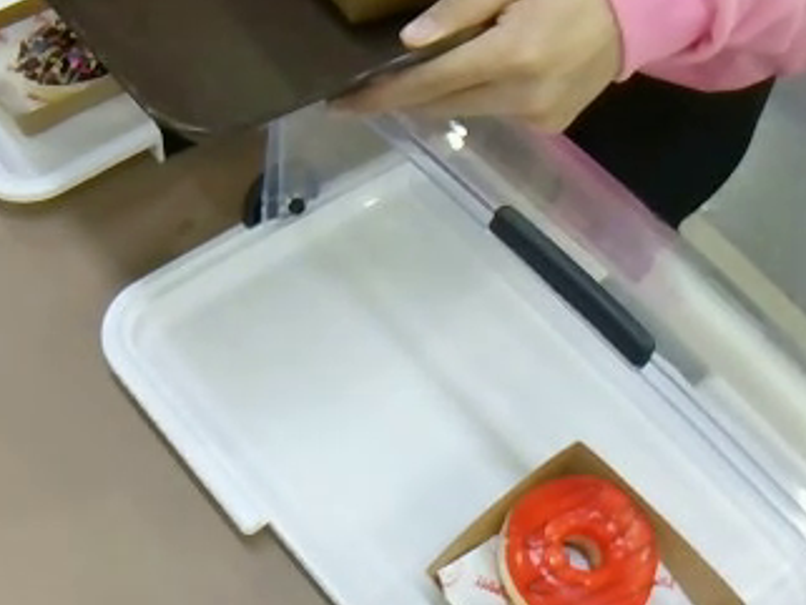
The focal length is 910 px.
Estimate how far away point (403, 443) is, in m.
0.55
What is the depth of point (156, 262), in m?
0.59
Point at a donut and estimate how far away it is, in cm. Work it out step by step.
Position in the image: (566, 601)
Edges: (500, 557), (656, 557)
Size in pixels = 656 - 500 = 156 px
Real size ≈ 9.0 cm
Distance from the camera = focal length · real size / size in pixels = 910 · 9.0 / 156 = 52.5 cm
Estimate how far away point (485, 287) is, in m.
0.61
